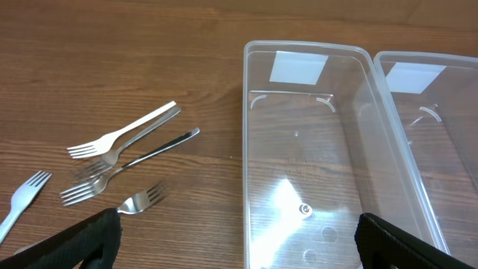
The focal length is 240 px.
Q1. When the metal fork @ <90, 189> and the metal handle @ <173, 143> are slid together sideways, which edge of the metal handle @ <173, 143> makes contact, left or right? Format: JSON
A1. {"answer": "left"}

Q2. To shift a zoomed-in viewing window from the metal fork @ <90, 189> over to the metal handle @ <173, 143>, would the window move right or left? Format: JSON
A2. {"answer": "right"}

